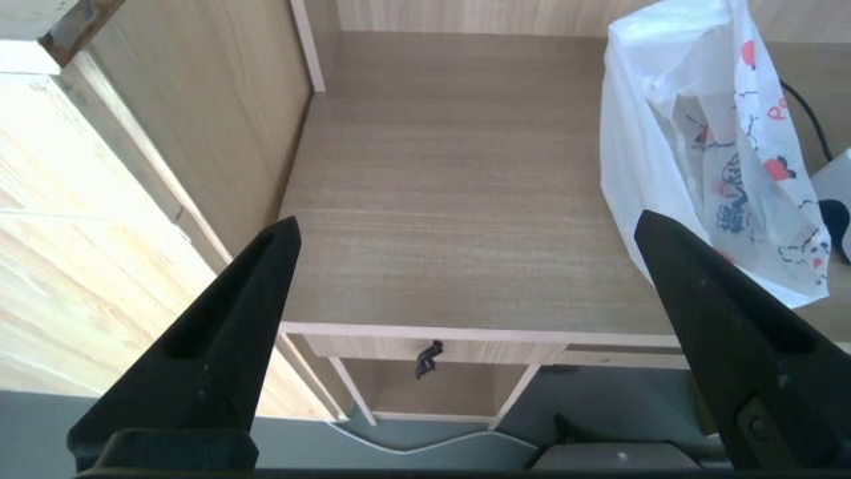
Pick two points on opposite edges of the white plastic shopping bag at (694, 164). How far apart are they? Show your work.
True span ≈ 20.3 cm
Opposite edges: (604, 193), (795, 133)
Apparent span = √((795 - 604)² + (193 - 133)²) = 200 px
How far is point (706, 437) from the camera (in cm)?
97.7
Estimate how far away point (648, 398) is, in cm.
102.0
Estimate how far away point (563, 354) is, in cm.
49.5
